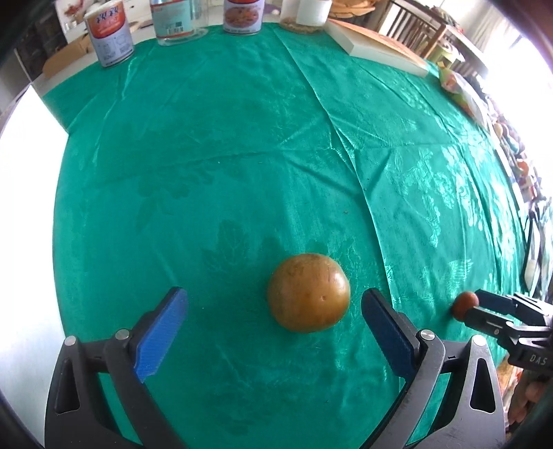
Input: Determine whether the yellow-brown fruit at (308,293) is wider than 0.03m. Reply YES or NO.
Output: YES
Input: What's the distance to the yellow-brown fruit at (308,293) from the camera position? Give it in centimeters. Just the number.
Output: 10.0
